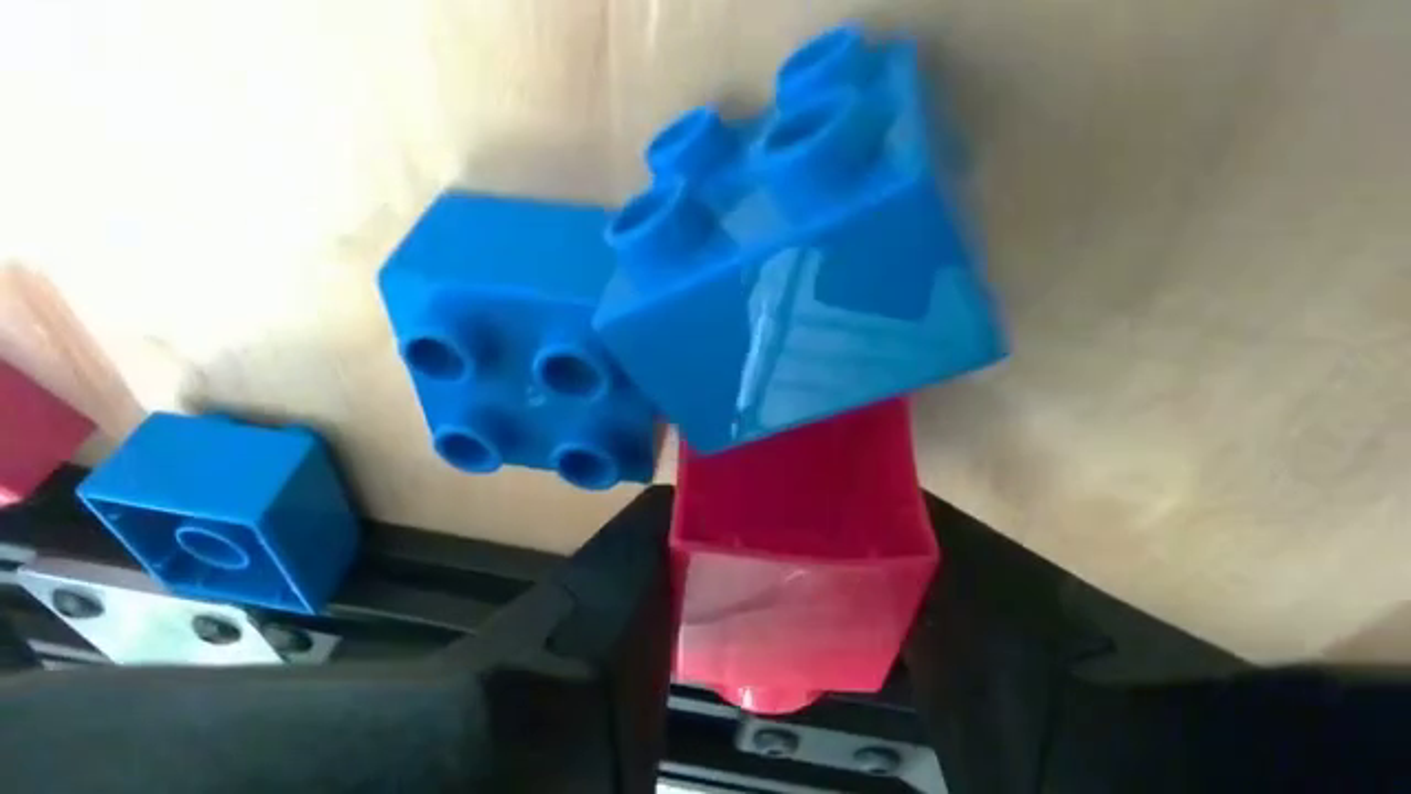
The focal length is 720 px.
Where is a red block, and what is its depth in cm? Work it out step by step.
Location: (790, 556)
Opposite edges: (675, 589), (934, 536)
Size in the image = √((934 − 675)² + (589 − 536)²) = 264 px
Physical size ≈ 3.2 cm
Distance = focal length × physical size / size in the image = 720 × 3.2 / 264 = 8.7 cm
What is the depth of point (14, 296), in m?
0.123
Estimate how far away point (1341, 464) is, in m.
0.103
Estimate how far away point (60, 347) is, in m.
0.131
